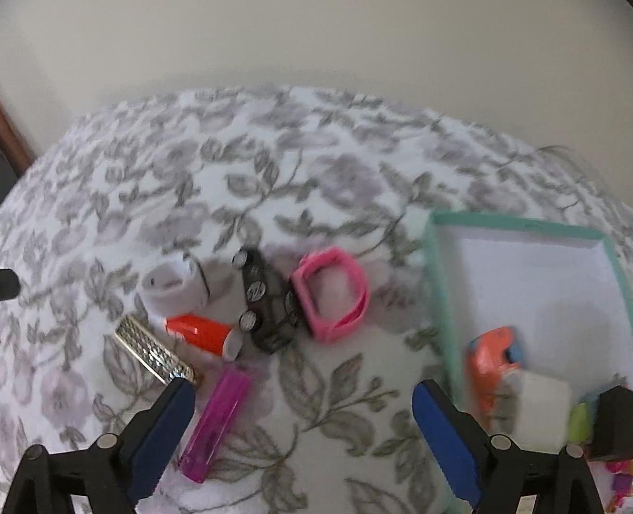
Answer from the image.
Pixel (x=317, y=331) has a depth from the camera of 172 mm.
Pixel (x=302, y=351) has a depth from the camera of 180 mm.
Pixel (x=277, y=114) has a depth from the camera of 344 mm.
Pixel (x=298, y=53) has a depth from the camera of 366 mm.
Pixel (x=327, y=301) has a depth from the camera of 199 mm.
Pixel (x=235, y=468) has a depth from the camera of 138 mm.
